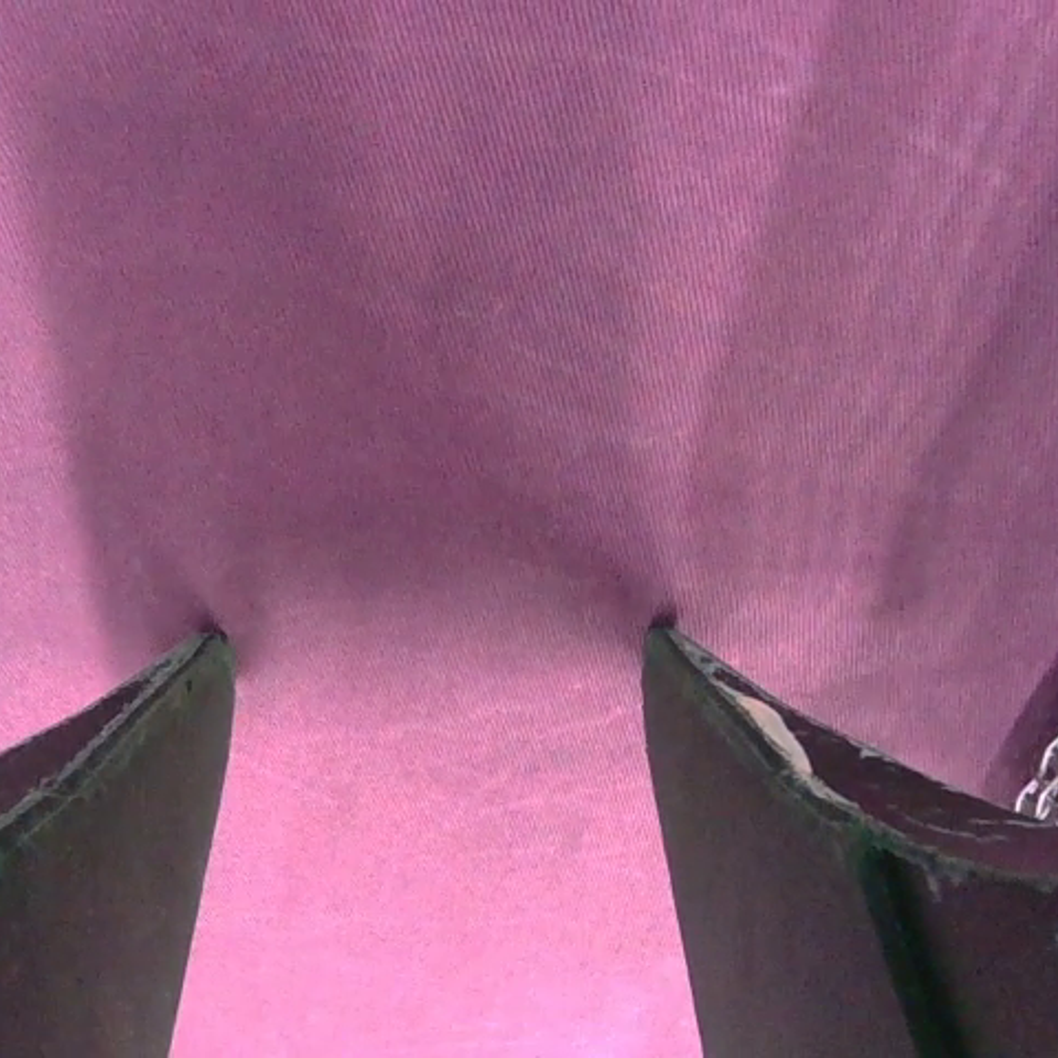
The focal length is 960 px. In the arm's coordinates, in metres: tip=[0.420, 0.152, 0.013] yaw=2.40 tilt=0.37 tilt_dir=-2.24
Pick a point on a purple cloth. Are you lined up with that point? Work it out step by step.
Purple cloth: at (406, 336)
Spot straight below the gripper: (432, 650)
Offset right in the picture: about -0.003 m
Offset up in the picture: about 0.052 m
Picture right, in the arm's axes = (cos(yaw), sin(yaw)) = (cos(2.40), sin(2.40)) = (-0.737, 0.675)
Picture up, in the arm's axes = (-sin(yaw), cos(yaw)) = (-0.675, -0.737)
Move = offset right * picture right + offset up * picture up = -0.003 * (-0.737, 0.675) + 0.052 * (-0.675, -0.737) = (-0.033, -0.040) m
Goal = tip + move = (0.420, 0.152) + (-0.033, -0.040) = (0.387, 0.112) m
Distance to move = sqrt((-0.033)^2 + (-0.040)^2) = 0.052 m
Lined up (within 0.02 m)? 0.052 >= 0.02, so no
